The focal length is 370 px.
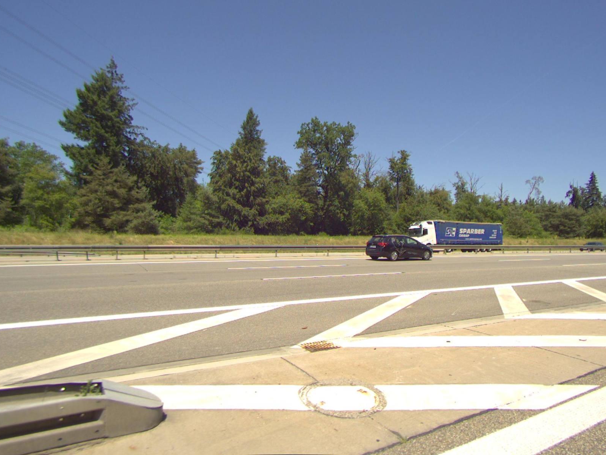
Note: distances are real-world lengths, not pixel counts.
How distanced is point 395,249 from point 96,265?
50.2 feet

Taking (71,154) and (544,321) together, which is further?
(71,154)

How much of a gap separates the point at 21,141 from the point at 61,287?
247 feet

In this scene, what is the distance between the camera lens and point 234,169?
6858 cm

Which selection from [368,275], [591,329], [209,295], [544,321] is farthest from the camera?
[368,275]

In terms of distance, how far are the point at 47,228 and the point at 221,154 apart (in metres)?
34.3

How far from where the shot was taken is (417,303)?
317 inches

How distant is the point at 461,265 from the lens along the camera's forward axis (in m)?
17.3

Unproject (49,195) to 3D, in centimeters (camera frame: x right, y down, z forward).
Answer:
(-3345, -411, 4847)

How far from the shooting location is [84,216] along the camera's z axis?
175ft

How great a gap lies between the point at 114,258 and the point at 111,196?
4199 cm

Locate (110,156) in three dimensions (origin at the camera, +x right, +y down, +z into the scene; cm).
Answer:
(-2998, -1062, 5743)

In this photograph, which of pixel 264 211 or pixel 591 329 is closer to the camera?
pixel 591 329

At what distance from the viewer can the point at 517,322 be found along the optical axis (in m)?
6.47

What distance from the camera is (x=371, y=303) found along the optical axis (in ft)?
26.3

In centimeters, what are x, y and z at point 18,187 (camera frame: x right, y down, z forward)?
(-4497, -610, 5789)

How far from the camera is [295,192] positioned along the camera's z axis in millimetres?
73339

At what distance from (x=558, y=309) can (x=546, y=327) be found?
80.0 inches

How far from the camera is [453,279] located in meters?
12.3

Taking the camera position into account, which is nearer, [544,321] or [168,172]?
[544,321]

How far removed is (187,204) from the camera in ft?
215

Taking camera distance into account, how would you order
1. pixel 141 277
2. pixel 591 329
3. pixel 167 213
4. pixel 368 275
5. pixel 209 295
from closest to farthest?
pixel 591 329 → pixel 209 295 → pixel 141 277 → pixel 368 275 → pixel 167 213

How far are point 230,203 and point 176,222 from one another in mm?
9931
